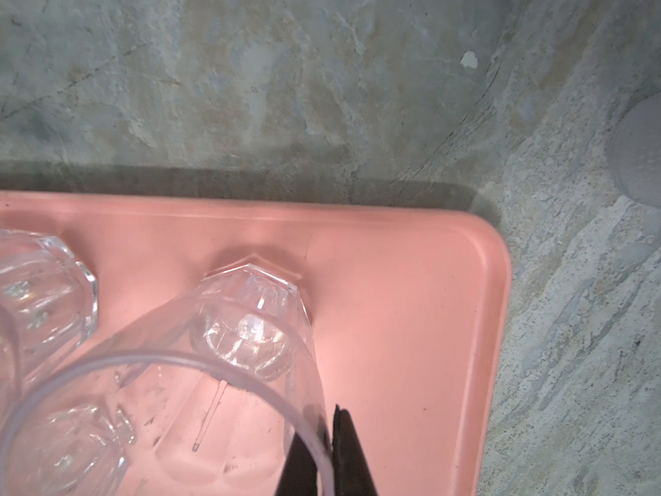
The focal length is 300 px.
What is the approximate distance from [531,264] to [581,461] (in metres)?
0.140

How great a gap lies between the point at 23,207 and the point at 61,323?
2.16 inches

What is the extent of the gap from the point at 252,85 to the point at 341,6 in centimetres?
5.3

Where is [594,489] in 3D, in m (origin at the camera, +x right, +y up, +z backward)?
(0.181, -0.155, -0.211)

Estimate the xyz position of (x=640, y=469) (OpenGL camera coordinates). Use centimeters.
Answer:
(21.2, -14.2, -21.1)

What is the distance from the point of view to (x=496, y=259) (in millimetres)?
161

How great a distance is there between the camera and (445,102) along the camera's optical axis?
154 millimetres

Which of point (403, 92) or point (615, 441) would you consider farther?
point (615, 441)

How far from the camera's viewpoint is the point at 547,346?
18.6 centimetres

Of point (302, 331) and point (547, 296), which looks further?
point (547, 296)

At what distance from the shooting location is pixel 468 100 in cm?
15.5

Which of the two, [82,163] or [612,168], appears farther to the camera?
[612,168]

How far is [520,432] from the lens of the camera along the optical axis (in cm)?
19.6

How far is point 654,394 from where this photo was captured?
7.88 inches

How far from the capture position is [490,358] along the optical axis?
0.170 m

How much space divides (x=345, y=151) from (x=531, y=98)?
0.098m

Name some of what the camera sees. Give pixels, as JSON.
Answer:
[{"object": "clear glass", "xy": [159, 407]}]

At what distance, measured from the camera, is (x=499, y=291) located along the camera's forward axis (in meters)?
0.164
